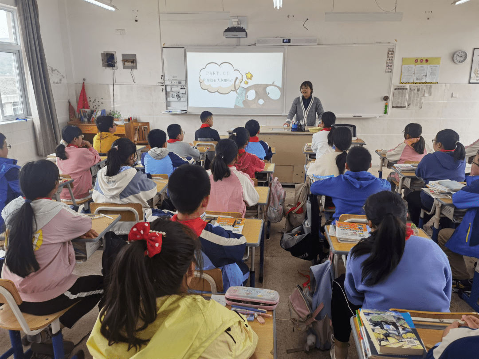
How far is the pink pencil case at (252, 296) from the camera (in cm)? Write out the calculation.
Edge pixels: (225, 294), (279, 301)
Real size ≈ 21.9 cm
Apparent size = √((279 − 225)² + (301 − 294)²) = 54 px
Focal length ≈ 340 px
Depth = focal length × real size ÷ apparent size = 340 × 21.9 ÷ 54 = 137.9 cm
